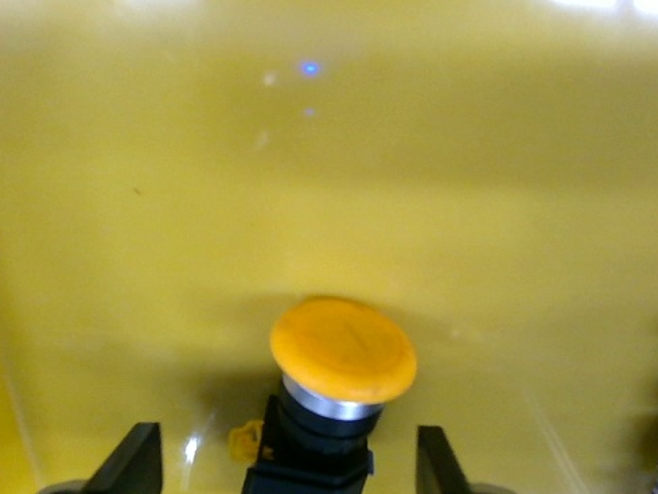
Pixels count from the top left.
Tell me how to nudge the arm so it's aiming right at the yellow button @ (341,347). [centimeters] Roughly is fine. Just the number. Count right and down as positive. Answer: [1, -4]
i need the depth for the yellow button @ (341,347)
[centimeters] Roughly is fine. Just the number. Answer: 14
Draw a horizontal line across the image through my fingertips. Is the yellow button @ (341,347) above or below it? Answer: above
